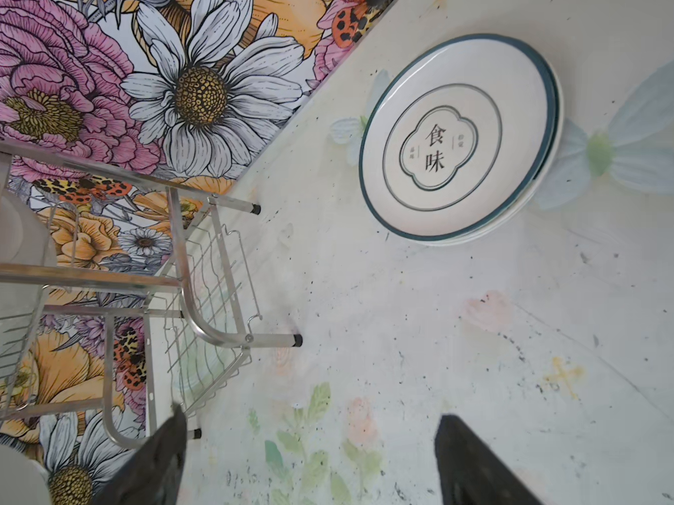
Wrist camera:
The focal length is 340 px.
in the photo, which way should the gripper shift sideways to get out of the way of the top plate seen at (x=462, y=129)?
left
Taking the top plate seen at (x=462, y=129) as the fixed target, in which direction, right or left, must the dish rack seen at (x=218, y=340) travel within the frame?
right
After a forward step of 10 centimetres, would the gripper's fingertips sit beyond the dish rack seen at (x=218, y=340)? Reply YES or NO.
NO
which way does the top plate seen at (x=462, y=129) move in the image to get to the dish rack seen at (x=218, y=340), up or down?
down
